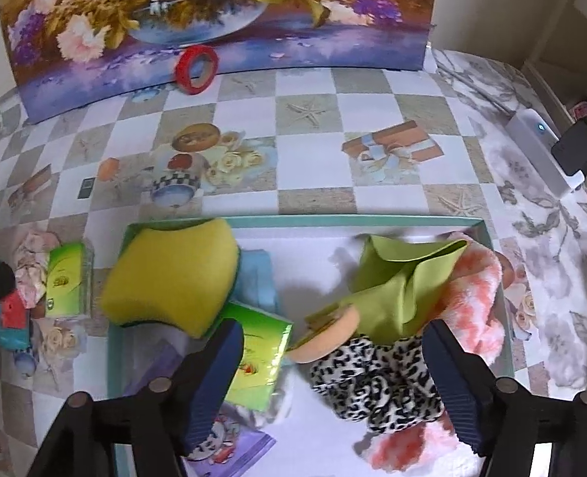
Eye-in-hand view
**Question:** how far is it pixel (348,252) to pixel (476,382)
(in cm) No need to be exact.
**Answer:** 18 centimetres

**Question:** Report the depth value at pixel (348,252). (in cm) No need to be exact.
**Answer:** 24 centimetres

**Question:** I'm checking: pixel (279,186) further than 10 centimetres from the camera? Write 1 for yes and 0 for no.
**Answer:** 1

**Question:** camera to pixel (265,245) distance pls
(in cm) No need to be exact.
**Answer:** 24 centimetres

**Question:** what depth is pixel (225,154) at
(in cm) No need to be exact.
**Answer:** 29 centimetres

